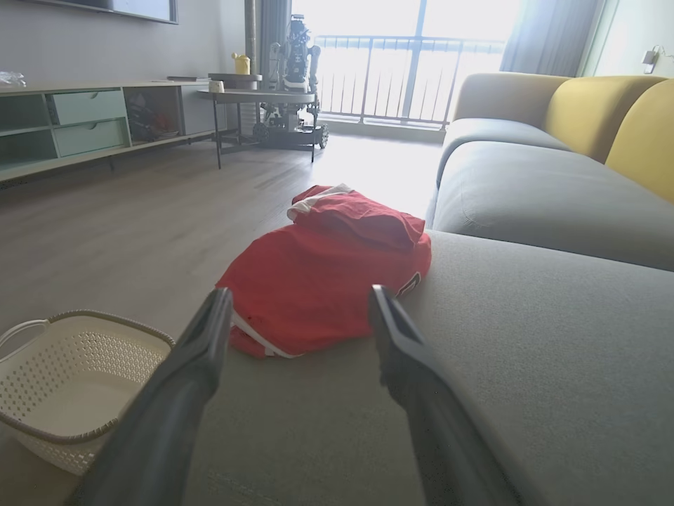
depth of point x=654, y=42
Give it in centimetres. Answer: ~172.3 centimetres
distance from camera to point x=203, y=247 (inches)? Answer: ~47.1 inches
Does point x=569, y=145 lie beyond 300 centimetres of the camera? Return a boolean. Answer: false
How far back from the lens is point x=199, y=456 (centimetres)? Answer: ~23.9 centimetres
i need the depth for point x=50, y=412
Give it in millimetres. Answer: ~595 millimetres
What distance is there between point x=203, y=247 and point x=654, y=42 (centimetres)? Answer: ~233.1 centimetres
